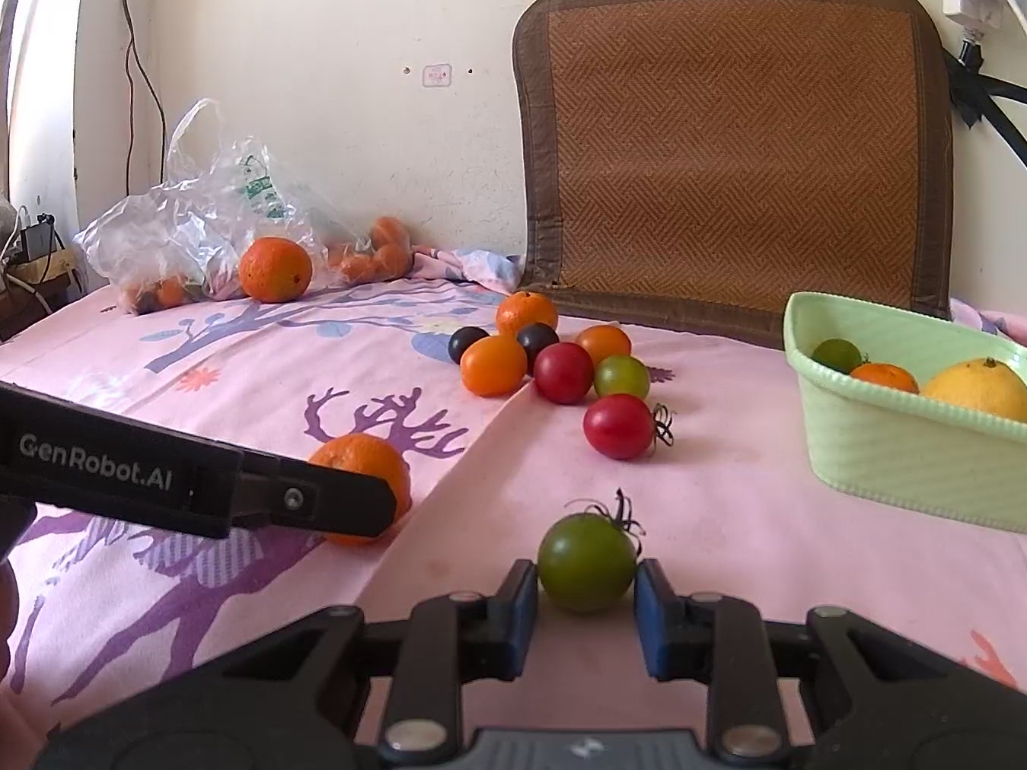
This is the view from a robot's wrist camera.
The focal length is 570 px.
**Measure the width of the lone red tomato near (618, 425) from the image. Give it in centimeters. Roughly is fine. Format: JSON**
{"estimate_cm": 3}

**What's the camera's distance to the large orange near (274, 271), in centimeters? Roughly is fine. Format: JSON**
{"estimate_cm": 43}

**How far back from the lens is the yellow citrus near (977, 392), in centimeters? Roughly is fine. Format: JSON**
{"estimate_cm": 19}

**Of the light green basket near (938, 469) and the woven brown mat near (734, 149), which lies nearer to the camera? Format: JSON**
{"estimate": "light green basket"}

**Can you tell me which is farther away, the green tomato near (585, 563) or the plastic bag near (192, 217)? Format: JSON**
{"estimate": "plastic bag"}

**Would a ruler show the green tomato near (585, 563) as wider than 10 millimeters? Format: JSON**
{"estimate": true}

